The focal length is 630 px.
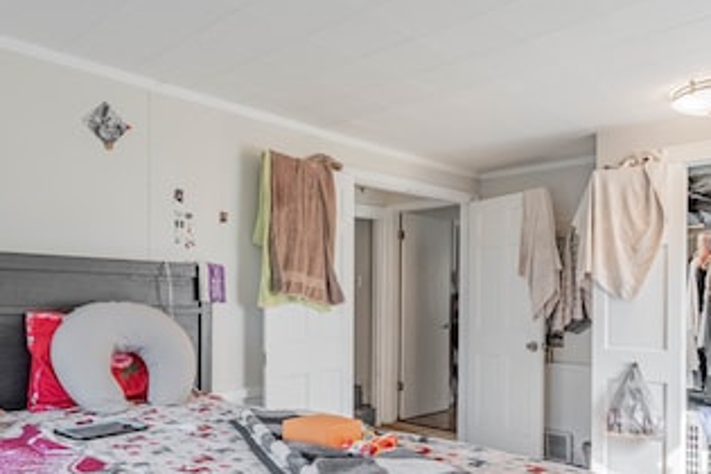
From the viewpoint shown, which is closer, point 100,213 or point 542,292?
point 100,213

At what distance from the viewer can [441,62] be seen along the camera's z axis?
9.38 feet

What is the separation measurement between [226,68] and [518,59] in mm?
1289

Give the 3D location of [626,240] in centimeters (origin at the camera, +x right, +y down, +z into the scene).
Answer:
(157, 4, 369)

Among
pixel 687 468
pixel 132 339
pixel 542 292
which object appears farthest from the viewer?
pixel 542 292

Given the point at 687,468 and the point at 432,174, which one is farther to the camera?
the point at 432,174

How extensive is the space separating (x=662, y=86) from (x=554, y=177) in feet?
5.07

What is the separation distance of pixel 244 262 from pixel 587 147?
7.99 feet

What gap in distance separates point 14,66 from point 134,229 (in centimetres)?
81

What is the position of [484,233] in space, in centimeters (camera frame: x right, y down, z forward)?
(95, 0, 470)

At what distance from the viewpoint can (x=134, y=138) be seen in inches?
118

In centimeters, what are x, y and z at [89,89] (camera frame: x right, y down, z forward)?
(-118, -64, 285)

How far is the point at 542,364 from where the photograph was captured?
4.27 metres

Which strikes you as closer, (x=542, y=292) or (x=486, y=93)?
(x=486, y=93)

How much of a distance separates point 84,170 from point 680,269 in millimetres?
3122

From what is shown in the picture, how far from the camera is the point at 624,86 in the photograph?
3.16m

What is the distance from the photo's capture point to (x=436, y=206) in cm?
582

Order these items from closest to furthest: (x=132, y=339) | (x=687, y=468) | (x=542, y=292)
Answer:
(x=132, y=339)
(x=687, y=468)
(x=542, y=292)

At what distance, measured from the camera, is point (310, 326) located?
3.63 m

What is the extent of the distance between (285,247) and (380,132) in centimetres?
101

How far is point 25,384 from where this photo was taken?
2407mm

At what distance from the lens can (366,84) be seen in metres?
3.13

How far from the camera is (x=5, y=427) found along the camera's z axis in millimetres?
1956
